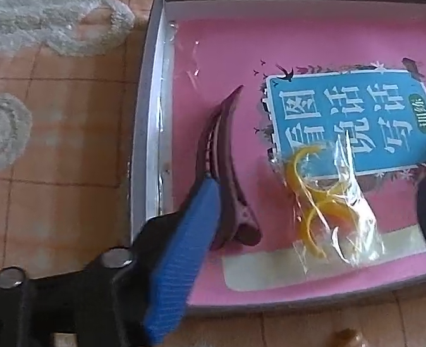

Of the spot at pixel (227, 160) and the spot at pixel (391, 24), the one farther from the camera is the spot at pixel (391, 24).
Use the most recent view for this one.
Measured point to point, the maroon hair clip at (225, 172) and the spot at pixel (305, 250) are 6.1 centimeters apart.
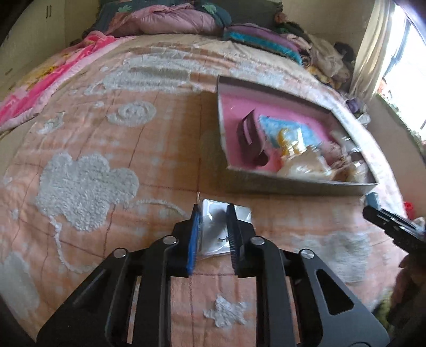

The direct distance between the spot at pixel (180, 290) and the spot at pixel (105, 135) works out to 20.0 centimeters.
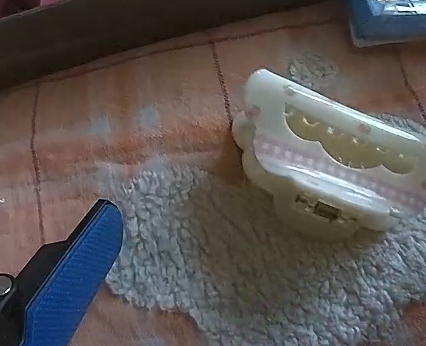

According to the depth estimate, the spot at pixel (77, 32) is 13.7 centimeters from the camera.
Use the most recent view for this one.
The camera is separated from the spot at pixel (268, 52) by 14.8 centimeters.
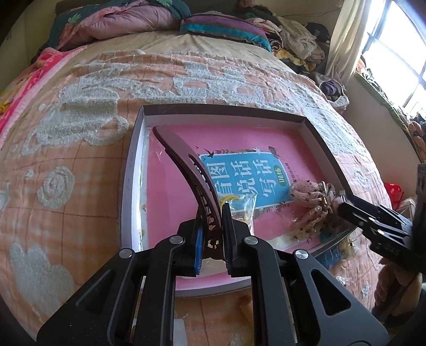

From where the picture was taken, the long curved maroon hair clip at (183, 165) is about 8.1 centimeters away.
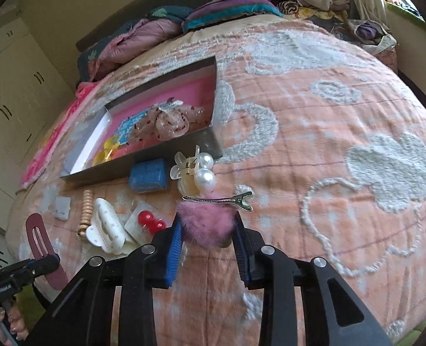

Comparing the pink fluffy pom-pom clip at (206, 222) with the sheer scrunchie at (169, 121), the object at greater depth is the sheer scrunchie.
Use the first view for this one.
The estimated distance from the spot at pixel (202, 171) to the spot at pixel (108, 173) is 6.1 centimeters.
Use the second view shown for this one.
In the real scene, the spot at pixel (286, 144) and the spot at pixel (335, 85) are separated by 183.4 centimeters, point to point.
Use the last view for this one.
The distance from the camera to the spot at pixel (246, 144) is 18.0 centimeters.
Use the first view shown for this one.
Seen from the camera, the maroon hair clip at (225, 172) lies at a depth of 21.1 centimeters.
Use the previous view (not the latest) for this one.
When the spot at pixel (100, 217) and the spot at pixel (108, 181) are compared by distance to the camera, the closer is the spot at pixel (100, 217).
